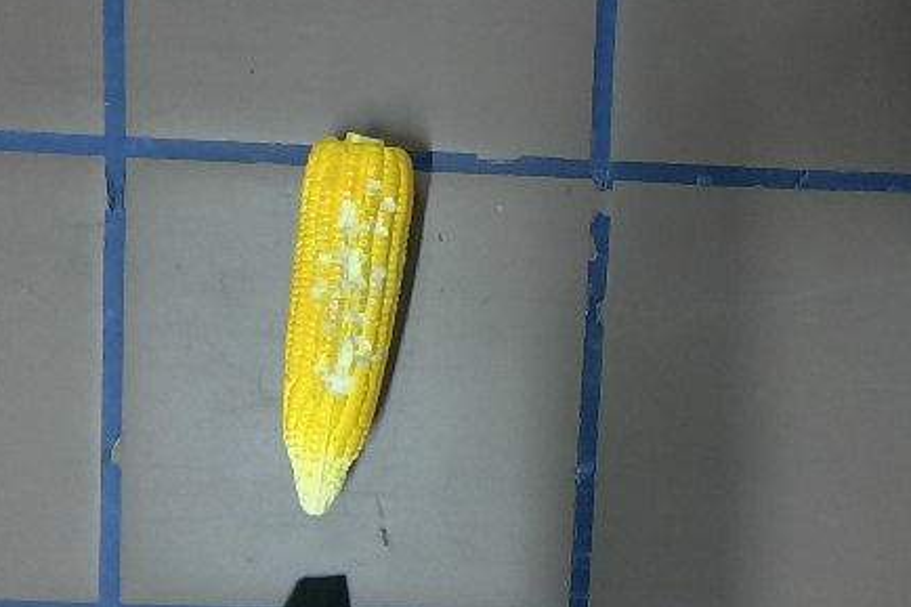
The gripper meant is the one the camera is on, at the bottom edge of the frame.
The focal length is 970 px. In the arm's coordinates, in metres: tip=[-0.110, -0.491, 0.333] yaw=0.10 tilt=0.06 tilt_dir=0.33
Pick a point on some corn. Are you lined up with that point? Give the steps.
Corn: at (359, 179)
Where the gripper would land: (549, 297)
Error right in the picture ≈ -0.088 m
Error up in the picture ≈ 0.062 m
Picture right, in the arm's axes = (cos(yaw), sin(yaw)) = (cos(0.10), sin(0.10)) = (0.995, 0.100)
Picture up, in the arm's axes = (-sin(yaw), cos(yaw)) = (-0.100, 0.995)
Move = error right × picture right + error up × picture up = -0.088 × (0.995, 0.100) + 0.062 × (-0.100, 0.995) = (-0.094, 0.053) m
Goal = tip + move = (-0.110, -0.491) + (-0.094, 0.053) = (-0.204, -0.438) m
Length of the move = √((-0.094)² + 0.053²) = 0.108 m
Lined up (within 0.02 m)? 0.108 ≥ 0.02, so no
